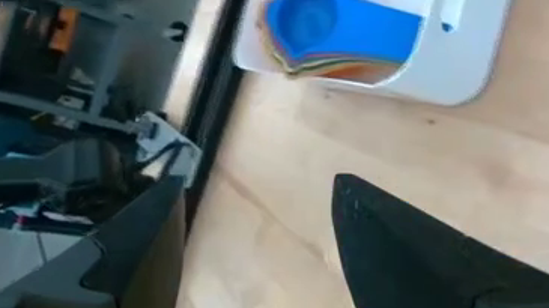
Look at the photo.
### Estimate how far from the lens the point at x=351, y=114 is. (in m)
0.416m.

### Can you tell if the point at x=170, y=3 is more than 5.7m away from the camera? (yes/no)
No.

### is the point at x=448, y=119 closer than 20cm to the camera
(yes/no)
No.

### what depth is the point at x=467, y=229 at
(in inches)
12.7in.

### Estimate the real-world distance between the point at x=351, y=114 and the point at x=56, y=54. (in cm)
344.4cm.

